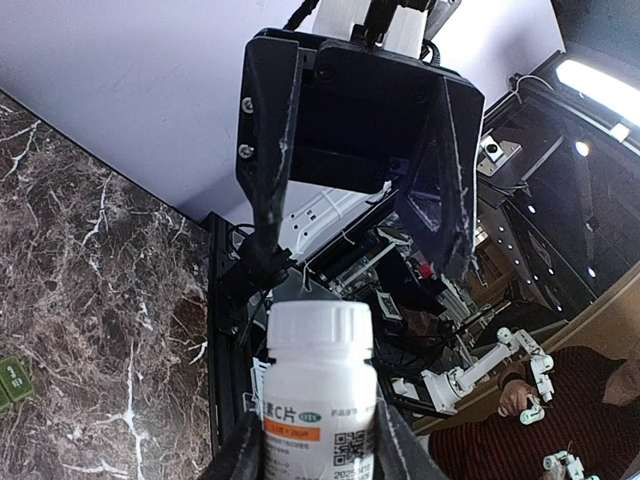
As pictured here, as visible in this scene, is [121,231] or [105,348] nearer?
[105,348]

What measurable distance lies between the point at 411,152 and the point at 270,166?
0.090m

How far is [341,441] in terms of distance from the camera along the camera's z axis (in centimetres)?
7.5

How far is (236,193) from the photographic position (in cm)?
72.7

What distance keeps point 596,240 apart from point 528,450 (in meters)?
4.204

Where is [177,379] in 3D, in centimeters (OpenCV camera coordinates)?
(-17.3, 17.8, 39.5)

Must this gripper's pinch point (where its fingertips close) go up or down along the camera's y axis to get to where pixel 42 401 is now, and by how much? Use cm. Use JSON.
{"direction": "down", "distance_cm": 10.2}

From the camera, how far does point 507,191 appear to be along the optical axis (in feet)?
1.975

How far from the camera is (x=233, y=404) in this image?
43.9 centimetres

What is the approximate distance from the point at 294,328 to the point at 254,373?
47.2 cm

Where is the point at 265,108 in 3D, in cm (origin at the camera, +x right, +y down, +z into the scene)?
(-1.4, -4.1, 10.1)

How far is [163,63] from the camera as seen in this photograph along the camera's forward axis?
0.517 m

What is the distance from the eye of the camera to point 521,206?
4.867m

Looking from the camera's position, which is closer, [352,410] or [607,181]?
[352,410]

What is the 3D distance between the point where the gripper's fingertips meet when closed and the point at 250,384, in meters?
0.444

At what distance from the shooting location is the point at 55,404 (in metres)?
0.246

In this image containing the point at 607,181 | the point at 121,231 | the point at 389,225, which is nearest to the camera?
the point at 121,231

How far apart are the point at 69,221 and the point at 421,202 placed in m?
0.468

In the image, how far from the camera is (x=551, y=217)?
166.11 inches

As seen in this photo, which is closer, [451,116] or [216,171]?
[451,116]

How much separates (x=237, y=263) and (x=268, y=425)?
0.504 m

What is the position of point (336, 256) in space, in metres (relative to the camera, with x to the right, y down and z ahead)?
(0.066, 0.040, 0.907)

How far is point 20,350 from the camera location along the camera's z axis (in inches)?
9.77

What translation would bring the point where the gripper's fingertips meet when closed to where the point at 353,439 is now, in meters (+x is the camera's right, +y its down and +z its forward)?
(0.008, -0.004, -0.016)

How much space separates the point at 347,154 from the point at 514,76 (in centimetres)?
74.3

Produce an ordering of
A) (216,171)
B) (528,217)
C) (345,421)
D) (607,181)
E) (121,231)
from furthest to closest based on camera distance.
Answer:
1. (528,217)
2. (607,181)
3. (216,171)
4. (121,231)
5. (345,421)

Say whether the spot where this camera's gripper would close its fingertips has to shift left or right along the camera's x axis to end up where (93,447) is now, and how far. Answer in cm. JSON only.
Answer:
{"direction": "left", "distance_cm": 21.8}
